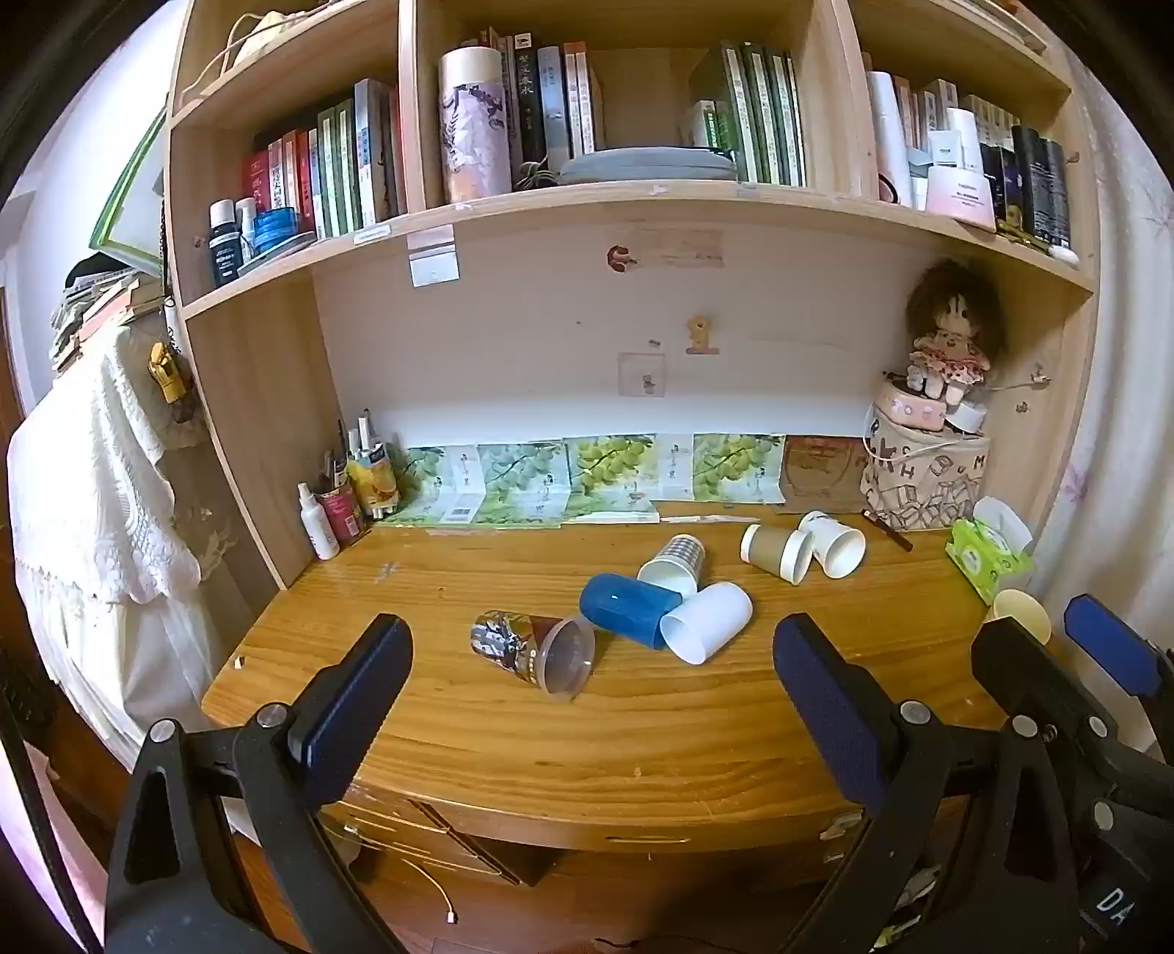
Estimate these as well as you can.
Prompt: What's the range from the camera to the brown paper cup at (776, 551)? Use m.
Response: 0.529 metres

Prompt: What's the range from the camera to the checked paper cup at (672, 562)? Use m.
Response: 0.510 metres

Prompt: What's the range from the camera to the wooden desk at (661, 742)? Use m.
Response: 0.375 metres

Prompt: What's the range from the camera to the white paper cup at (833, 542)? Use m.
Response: 0.515 metres

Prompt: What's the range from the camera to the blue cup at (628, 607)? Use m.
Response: 0.475 metres

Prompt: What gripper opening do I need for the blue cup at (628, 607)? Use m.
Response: 0.067 metres

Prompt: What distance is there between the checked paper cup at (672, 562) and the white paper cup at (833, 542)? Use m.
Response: 0.219 metres

